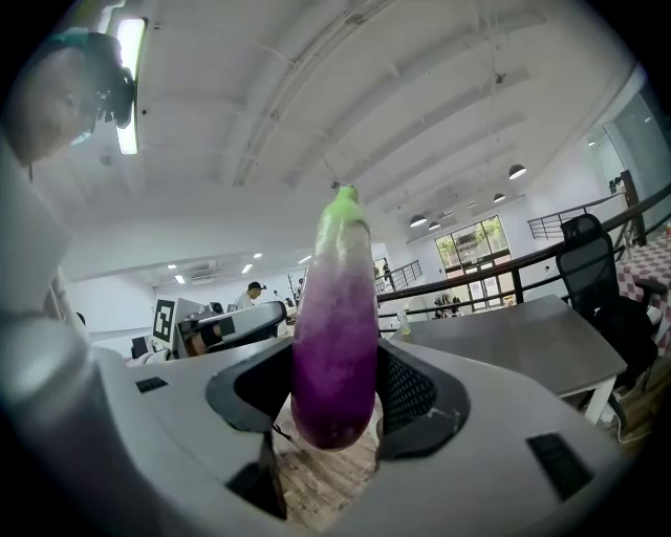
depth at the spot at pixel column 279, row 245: 9.2 ft.
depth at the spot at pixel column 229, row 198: 7.5 ft.
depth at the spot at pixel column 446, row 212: 19.4 ft.
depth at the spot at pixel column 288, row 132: 6.8 ft.
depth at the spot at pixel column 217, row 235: 6.7 ft.
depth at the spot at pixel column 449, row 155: 10.8 ft.
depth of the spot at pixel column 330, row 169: 10.9 ft.
